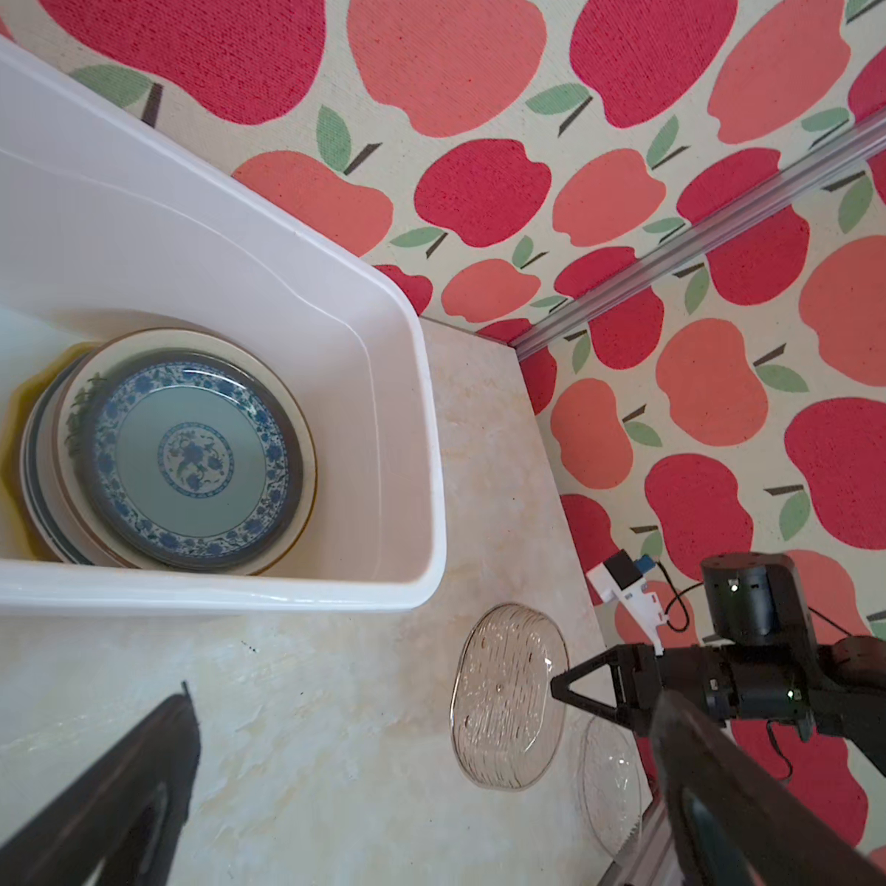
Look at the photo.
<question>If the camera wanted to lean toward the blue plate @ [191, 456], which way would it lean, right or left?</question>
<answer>left</answer>
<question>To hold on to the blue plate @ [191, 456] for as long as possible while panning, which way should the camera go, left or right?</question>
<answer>left</answer>
